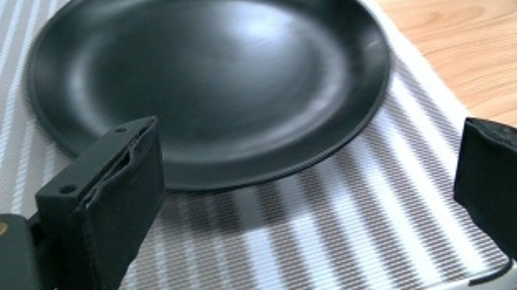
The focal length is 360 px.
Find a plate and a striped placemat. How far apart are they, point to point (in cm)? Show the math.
Plate: pixel (226, 45), depth ≈ 24.4 cm
Striped placemat: pixel (328, 241), depth ≈ 16.5 cm
Difference in the image plane ≈ 12.0 cm
Depth difference = 24.4 − 16.5 = 7.9 cm
Total distance = √(difference in the image plane² + depth difference²) = √(12.0² + 7.9²) = 14.4 cm
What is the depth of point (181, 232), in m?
0.165
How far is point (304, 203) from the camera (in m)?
0.177
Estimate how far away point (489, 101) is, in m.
0.229
